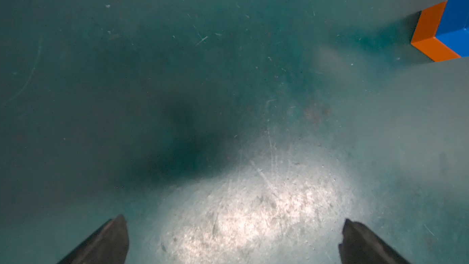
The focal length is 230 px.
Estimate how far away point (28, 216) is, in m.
0.128
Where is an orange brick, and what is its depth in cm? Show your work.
Position in the image: (425, 42)
Edges: (425, 9), (438, 61)
Apparent size = √((438 − 425)² + (61 − 9)²) = 54 px
Actual size ≈ 4.1 cm
Depth = focal length × actual size ÷ apparent size = 230 × 4.1 ÷ 54 = 17.5 cm
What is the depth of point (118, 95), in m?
0.139
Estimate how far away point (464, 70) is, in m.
0.200
